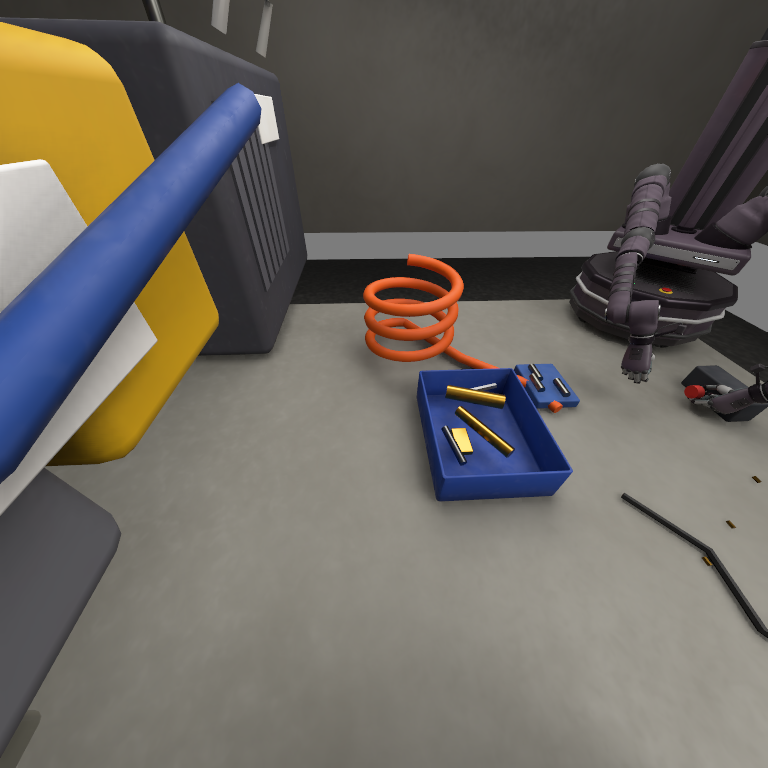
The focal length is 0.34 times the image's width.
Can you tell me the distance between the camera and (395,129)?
2200 millimetres

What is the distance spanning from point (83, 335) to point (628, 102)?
349.9 cm

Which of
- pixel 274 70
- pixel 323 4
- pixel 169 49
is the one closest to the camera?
pixel 169 49

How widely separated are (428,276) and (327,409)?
3.211m

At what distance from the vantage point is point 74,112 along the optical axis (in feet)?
0.556

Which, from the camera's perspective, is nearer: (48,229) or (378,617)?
(48,229)

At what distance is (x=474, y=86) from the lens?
2067 millimetres

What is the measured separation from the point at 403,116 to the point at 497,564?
2811 mm

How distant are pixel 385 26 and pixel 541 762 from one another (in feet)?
10.590

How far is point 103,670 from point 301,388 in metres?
0.824

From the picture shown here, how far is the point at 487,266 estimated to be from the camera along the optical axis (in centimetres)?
407.3

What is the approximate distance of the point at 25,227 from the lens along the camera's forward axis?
0.408 ft

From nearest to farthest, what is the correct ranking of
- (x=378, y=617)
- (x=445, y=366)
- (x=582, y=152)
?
(x=378, y=617), (x=445, y=366), (x=582, y=152)

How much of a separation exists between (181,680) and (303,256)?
2.025 m

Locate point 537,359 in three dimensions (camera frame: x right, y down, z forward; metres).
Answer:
(0.684, -0.109, 1.302)

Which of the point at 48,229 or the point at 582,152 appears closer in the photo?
the point at 48,229

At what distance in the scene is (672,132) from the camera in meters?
2.303

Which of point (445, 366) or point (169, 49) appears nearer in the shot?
point (169, 49)

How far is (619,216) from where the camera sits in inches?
106.22

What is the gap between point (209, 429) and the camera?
0.998m

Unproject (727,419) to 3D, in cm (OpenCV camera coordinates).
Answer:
(121.7, 12.6, 103.6)

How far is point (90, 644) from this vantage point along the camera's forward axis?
0.593 m

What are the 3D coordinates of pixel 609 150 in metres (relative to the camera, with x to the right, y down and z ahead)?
(1.820, -1.884, 2.359)
